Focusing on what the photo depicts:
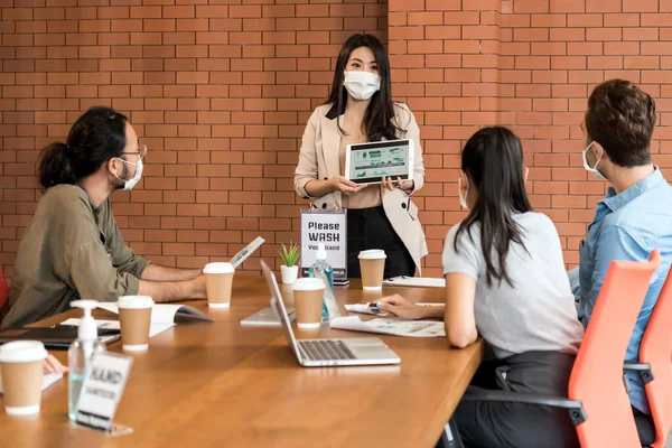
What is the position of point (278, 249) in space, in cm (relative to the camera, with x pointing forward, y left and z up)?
(575, 36, -16)

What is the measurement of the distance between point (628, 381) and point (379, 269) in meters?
1.11

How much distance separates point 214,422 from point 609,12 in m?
4.50

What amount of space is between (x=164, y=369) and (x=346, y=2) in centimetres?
391

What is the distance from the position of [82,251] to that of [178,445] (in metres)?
1.61

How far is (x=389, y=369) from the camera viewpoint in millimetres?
2131

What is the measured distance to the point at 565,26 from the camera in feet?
18.0

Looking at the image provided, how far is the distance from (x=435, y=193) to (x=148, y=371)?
351cm

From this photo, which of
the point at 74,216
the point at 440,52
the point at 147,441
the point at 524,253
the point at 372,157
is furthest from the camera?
the point at 440,52

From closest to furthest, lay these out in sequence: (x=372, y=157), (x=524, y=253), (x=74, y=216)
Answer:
(x=524, y=253) < (x=74, y=216) < (x=372, y=157)

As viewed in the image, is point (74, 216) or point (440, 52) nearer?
point (74, 216)

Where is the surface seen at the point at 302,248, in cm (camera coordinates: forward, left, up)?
(352, 13, -9)

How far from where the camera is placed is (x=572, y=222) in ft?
18.3

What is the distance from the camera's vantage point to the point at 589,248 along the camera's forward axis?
113 inches

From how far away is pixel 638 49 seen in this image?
543cm

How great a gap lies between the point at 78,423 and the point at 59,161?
1789mm

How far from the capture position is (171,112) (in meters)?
5.80

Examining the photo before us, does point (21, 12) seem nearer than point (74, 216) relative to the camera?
No

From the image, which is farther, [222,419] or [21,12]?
[21,12]

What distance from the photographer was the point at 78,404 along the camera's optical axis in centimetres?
160

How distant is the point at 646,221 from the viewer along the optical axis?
2.75 m

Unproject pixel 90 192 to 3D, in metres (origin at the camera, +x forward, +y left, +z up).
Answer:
(3.35, 0.90, 0.12)

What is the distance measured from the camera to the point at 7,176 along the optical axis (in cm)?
596
